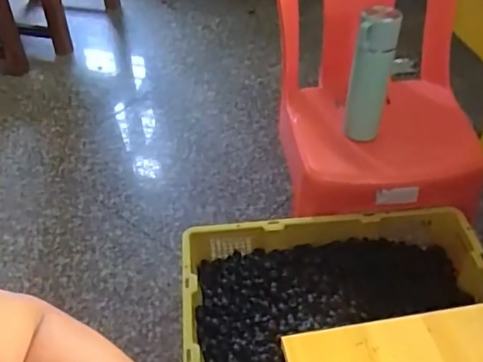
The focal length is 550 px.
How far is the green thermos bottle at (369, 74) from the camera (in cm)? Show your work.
Edges: (383, 6), (359, 141)
Real size ≈ 24.3 cm
Apparent size = √((383 - 359)² + (141 - 6)²) = 137 px
Distance = focal length × real size / apparent size = 550 × 24.3 / 137 = 97.6 cm
